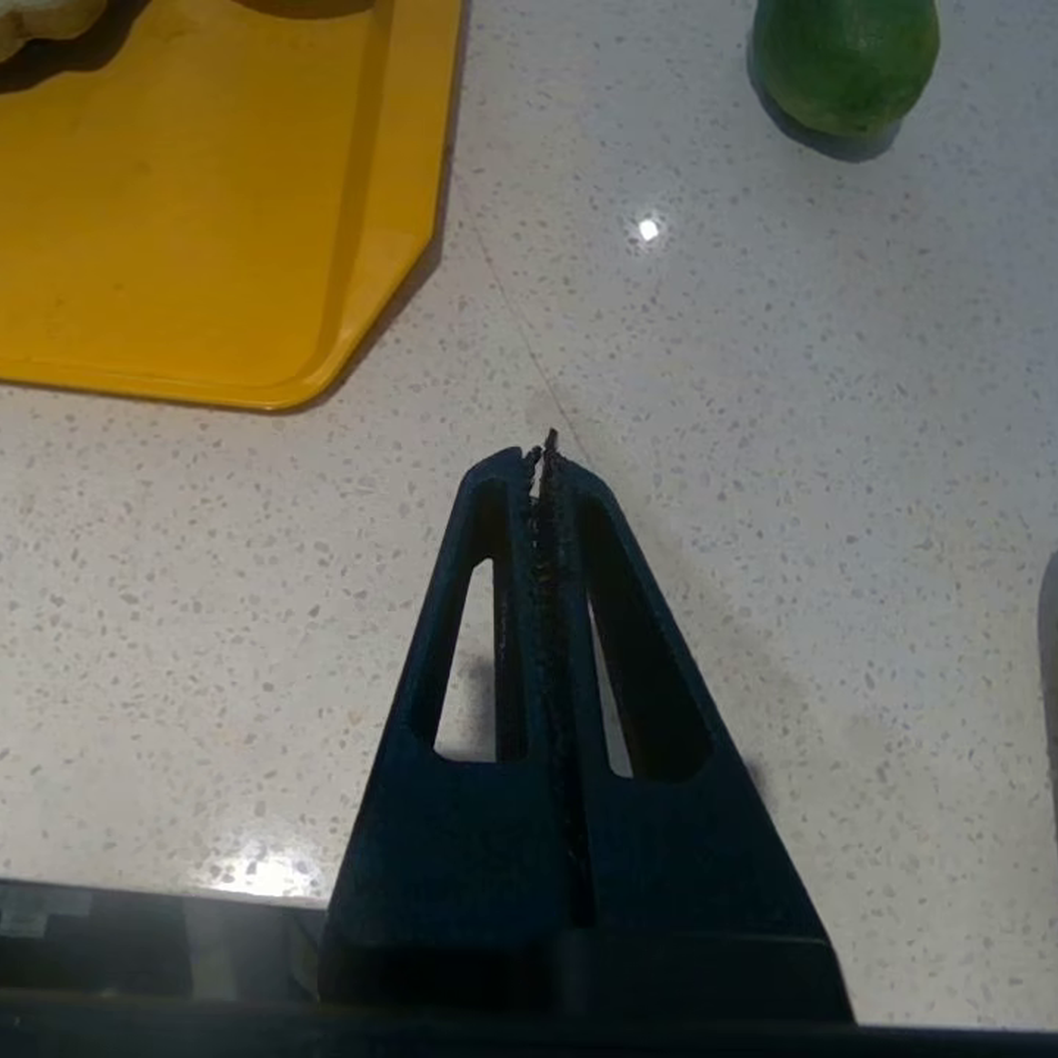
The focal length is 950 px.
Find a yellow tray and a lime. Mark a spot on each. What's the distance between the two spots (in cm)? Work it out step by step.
Yellow tray: pixel (118, 215), depth ≈ 36.8 cm
Lime: pixel (842, 49), depth ≈ 35.1 cm
Offset across the image ≈ 28.0 cm
Depth offset = 36.8 − 35.1 = 1.7 cm
Total distance = √(offset across the image² + depth offset²) = √(28.0² + 1.7²) = 28.1 cm
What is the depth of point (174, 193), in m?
0.373
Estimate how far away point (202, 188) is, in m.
0.374
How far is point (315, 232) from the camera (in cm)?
37.2
